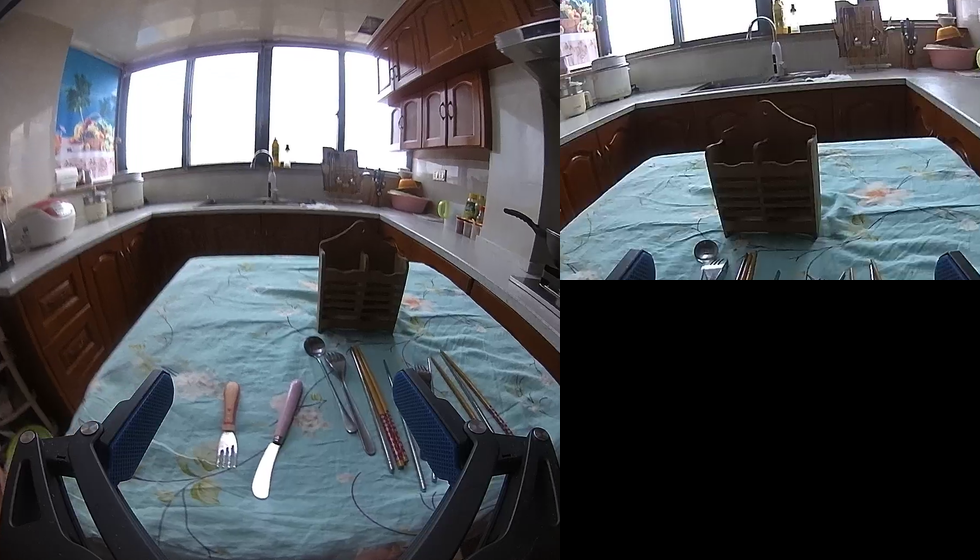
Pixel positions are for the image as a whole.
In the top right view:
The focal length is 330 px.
Before the grasp: does the wooden utensil holder at (766, 187) fit within a 0.3 metres grip aperture? Yes or no?
Yes.
